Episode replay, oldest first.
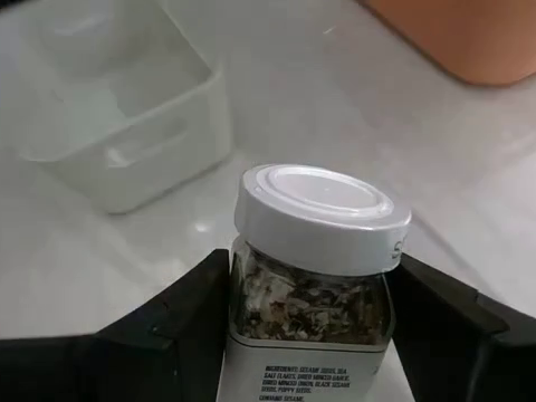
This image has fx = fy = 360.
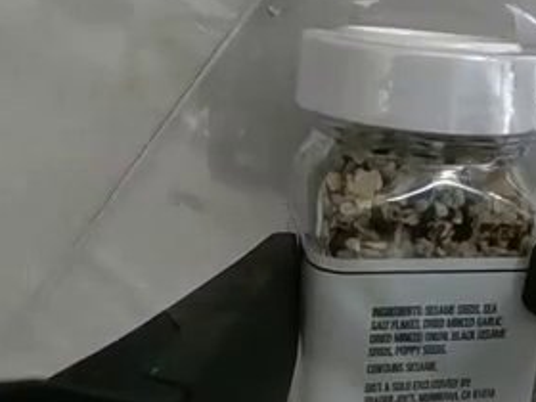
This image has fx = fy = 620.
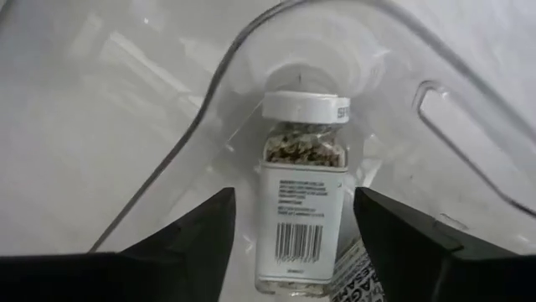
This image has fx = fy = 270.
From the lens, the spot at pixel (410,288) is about 7.1 cm away.
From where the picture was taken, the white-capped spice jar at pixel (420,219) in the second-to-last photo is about 10.2 cm away.
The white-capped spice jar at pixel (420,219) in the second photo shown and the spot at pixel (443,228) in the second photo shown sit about 0.4 cm from each other.
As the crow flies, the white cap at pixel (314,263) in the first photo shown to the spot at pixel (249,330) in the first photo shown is 2.1 cm.
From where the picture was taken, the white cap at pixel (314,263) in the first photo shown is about 7.8 cm away.
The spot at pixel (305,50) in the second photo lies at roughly 11.1 cm from the camera.
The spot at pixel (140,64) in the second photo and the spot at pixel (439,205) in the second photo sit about 7.5 cm from each other.
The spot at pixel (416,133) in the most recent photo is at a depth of 18.9 cm.
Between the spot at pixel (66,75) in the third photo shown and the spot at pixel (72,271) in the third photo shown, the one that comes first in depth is the spot at pixel (72,271) in the third photo shown.
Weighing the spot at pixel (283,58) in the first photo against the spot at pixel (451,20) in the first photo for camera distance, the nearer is the spot at pixel (451,20) in the first photo.
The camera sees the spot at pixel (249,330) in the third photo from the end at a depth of 8.1 cm.
